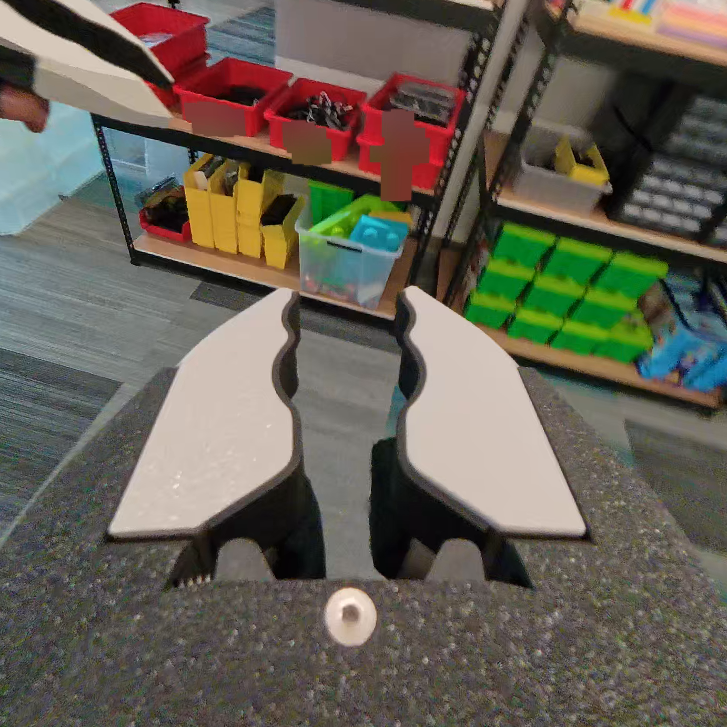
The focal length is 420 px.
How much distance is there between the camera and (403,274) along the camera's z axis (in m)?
1.928

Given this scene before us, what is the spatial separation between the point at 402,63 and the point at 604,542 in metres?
1.993

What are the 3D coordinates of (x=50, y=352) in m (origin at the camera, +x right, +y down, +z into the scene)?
(-1.106, -0.051, 1.467)

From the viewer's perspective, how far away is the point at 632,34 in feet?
3.100

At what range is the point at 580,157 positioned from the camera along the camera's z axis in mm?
1365

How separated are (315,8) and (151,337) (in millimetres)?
1426

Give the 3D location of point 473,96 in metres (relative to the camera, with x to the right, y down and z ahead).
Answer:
(0.290, -0.721, 1.070)

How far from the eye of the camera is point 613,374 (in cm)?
174.8

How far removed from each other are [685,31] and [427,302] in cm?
149.2

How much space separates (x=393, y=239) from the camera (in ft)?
4.852

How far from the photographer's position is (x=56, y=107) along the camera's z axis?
1785mm

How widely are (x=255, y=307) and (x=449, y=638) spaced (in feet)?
0.280

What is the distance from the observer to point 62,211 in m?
1.936

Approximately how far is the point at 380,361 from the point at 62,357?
45.23 inches

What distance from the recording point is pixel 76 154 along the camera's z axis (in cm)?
197.1

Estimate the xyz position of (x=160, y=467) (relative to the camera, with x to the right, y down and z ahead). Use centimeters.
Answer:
(-3.4, 1.7, 7.2)

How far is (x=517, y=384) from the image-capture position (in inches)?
3.54
